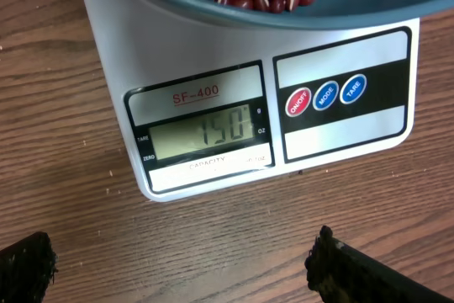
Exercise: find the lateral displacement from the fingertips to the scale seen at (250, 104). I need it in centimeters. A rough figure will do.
3 centimeters right or so.

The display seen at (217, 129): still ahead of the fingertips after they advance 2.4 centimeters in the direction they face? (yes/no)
Yes

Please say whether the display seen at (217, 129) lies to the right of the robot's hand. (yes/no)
Yes

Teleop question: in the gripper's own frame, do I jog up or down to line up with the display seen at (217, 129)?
It's up.

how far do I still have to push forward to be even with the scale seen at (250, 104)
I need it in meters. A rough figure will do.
0.06 meters.

